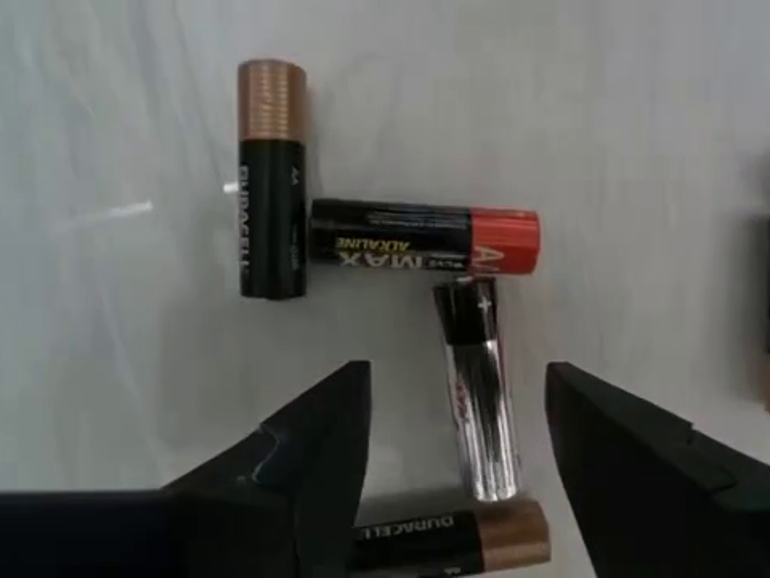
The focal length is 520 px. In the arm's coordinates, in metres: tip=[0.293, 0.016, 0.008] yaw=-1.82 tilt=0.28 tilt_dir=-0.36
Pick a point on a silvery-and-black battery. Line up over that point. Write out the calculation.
Silvery-and-black battery: at (475, 400)
Spot straight below the gripper: (455, 375)
Gap right in the picture ≈ 0.004 m
Gap up in the picture ≈ -0.005 m
Picture right, in the arm's axes = (cos(yaw), sin(yaw)) = (cos(-1.82), sin(-1.82)) = (-0.247, -0.969)
Picture up, in the arm's axes = (-sin(yaw), cos(yaw)) = (0.969, -0.247)
Move = gap right × picture right + gap up × picture up = 0.004 × (-0.247, -0.969) + (-0.005) × (0.969, -0.247) = (-0.006, -0.003) m
Goal = tip + move = (0.293, 0.016) + (-0.006, -0.003) = (0.287, 0.013) m
Length of the move = √((-0.006)² + (-0.003)²) = 0.007 m
Lined up before the move (within 0.02 m)? 0.007 < 0.02, so yes
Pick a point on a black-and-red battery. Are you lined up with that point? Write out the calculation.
Black-and-red battery: at (427, 238)
Spot straight below the gripper: (455, 375)
Gap right in the picture ≈ -0.008 m
Gap up in the picture ≈ 0.030 m
Picture right, in the arm's axes = (cos(yaw), sin(yaw)) = (cos(-1.82), sin(-1.82)) = (-0.247, -0.969)
Picture up, in the arm's axes = (-sin(yaw), cos(yaw)) = (0.969, -0.247)
Move = gap right × picture right + gap up × picture up = -0.008 × (-0.247, -0.969) + 0.030 × (0.969, -0.247) = (0.031, 0.000) m
Goal = tip + move = (0.293, 0.016) + (0.031, 0.000) = (0.324, 0.016) m
Length of the move = √(0.031² + 0.000²) = 0.031 m
Lined up (within 0.02 m)? 0.031 ≥ 0.02, so no
